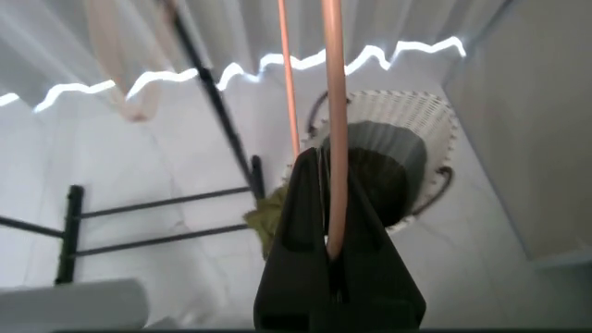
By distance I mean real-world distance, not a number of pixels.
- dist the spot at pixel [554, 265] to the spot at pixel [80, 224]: 167.2 cm
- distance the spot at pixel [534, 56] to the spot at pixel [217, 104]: 99.8 cm
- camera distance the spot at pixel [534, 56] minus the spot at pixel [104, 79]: -43.0 cm
